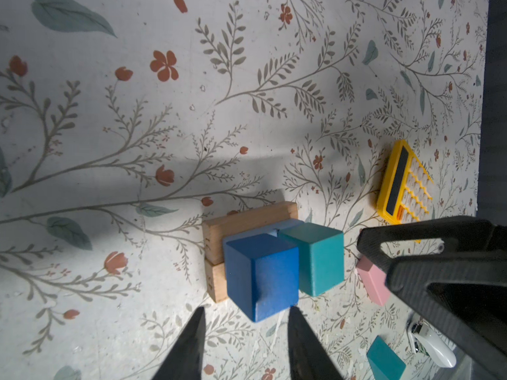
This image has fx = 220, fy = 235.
Suppose a gust pushed the yellow calculator leftward in the camera's view. Would that bring it nearer to the dark-blue cube @ (260, 257) side to side?
Yes

In the camera's view, which direction should the gripper travel to reach the yellow calculator, left or right?
Right

A robot ignoring depth compares the image sizes of the dark-blue cube @ (260, 257) and the yellow calculator. Would it overestimate or underestimate the true size of the yellow calculator relative to the dark-blue cube @ (260, 257)?
Underestimate

If you're looking at the dark-blue cube @ (260, 257) in the image and want to look at the teal block @ (388, 367) next, which way do you shift your gaze, left or right?
Right

